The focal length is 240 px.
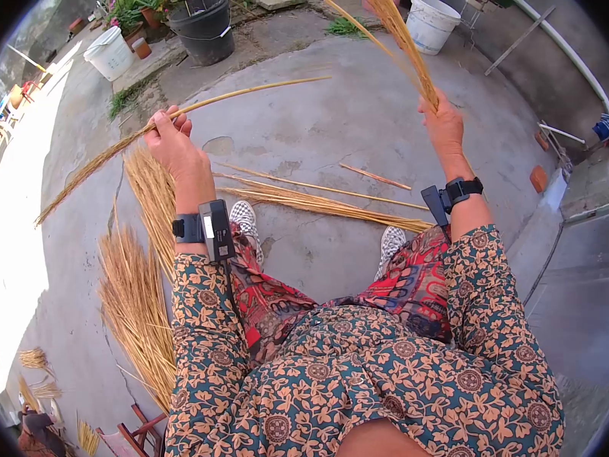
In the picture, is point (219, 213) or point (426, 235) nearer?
point (219, 213)

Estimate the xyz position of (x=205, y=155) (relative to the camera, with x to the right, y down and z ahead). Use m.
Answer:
(-0.136, -0.101, 0.291)

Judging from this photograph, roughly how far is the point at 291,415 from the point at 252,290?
0.756 feet

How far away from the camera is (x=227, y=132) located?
875 millimetres

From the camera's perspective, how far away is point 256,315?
36.0 cm

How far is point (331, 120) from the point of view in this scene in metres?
0.898

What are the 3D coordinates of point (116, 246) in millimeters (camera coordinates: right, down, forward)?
(-789, 65, 748)

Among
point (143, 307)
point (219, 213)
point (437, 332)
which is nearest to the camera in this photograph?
point (219, 213)

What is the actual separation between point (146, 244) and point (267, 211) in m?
0.508

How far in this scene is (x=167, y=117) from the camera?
26.5 cm

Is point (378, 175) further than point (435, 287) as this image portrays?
Yes

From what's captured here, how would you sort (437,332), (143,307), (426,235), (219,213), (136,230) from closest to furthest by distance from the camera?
(219,213), (437,332), (426,235), (143,307), (136,230)

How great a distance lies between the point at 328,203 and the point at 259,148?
347 millimetres

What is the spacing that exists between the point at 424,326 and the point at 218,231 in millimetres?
369

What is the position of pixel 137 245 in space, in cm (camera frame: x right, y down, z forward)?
(-67.1, 6.1, 76.9)

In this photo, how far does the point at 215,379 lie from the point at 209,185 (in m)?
0.238

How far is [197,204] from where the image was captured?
267 mm

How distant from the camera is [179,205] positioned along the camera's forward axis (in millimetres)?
262

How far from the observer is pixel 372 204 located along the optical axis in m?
0.820

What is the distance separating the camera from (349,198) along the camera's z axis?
0.815 metres

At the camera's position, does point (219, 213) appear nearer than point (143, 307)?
Yes

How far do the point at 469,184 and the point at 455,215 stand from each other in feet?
0.179

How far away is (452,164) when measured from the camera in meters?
0.304
